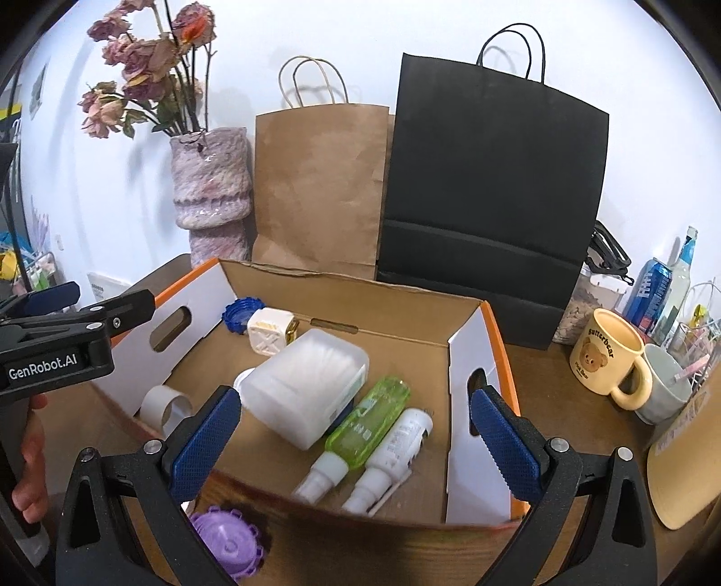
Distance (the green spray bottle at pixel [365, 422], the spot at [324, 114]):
35 cm
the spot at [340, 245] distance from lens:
36 cm
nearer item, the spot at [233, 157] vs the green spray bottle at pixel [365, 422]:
The green spray bottle at pixel [365, 422]
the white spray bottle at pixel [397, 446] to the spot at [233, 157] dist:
40 cm
